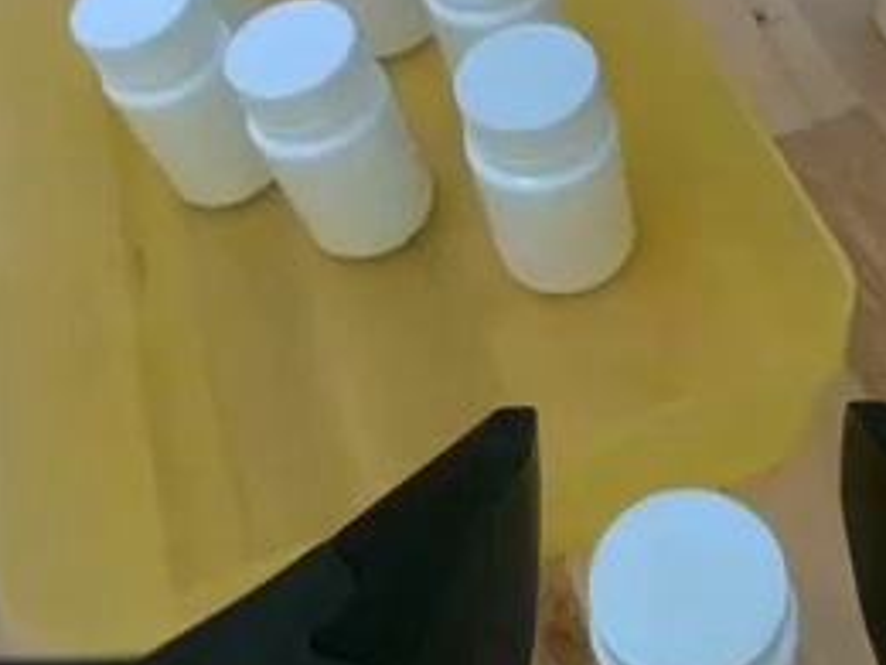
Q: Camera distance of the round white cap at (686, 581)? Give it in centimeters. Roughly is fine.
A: About 19 cm.
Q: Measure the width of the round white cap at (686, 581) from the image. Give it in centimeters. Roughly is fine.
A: About 3 cm.
